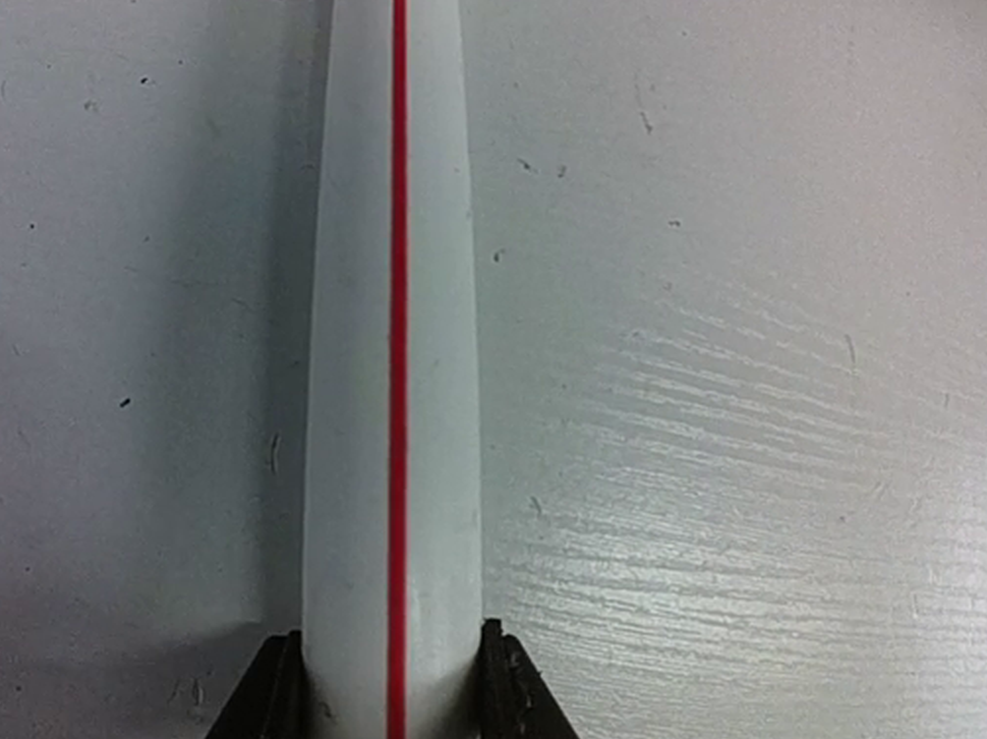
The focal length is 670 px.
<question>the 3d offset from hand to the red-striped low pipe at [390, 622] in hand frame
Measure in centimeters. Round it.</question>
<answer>0 to the left / 1 up / 0 back</answer>
